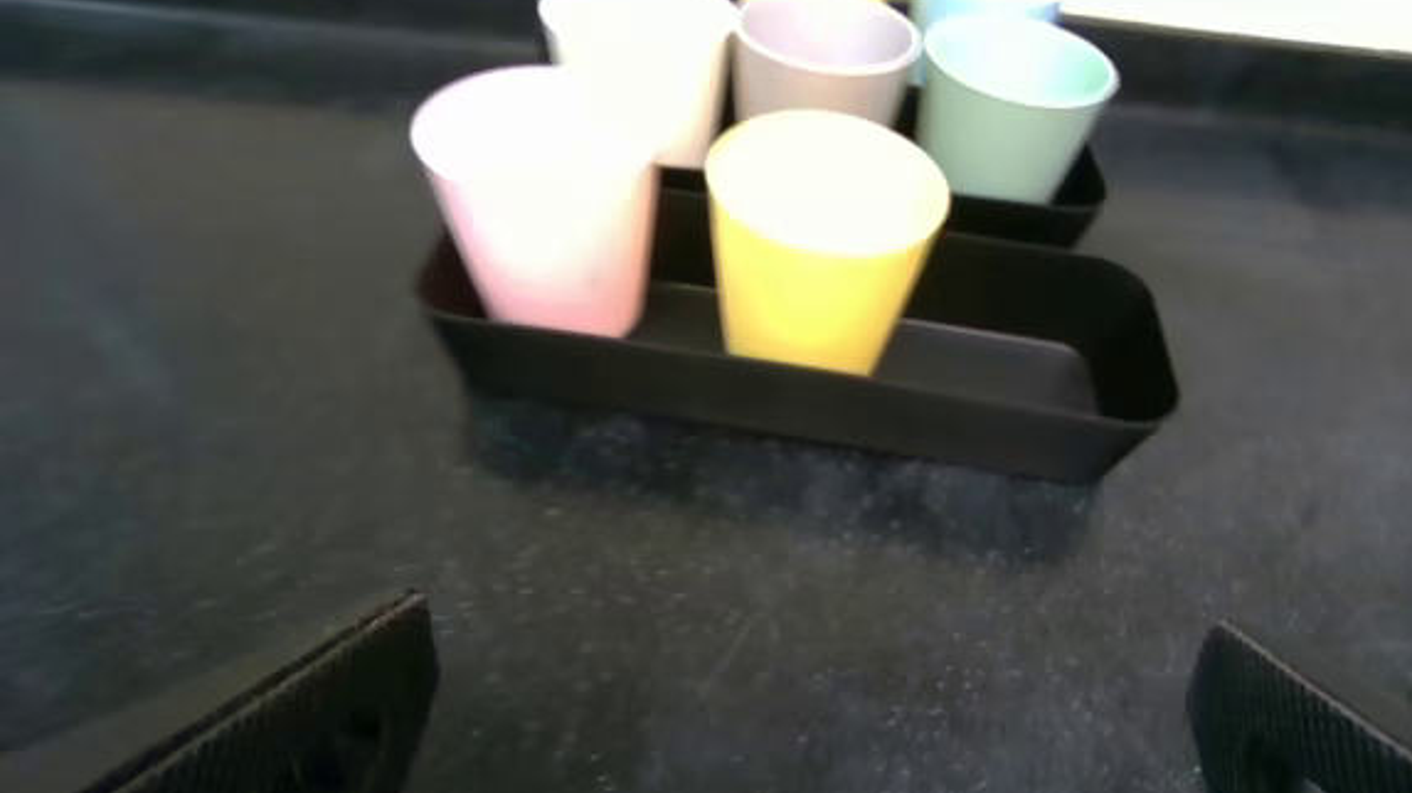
I'm curious, is the yellow cup @ <824, 185> wider than 9 cm? Yes or no? Answer: No
Along the horizontal axis of the image, is the yellow cup @ <824, 185> left or right of the black tray @ <1053, 318>? Answer: Left
The pink cup @ <582, 195> is the destination. Which way should the yellow cup @ <824, 185> be pushed: left or right? Answer: Left
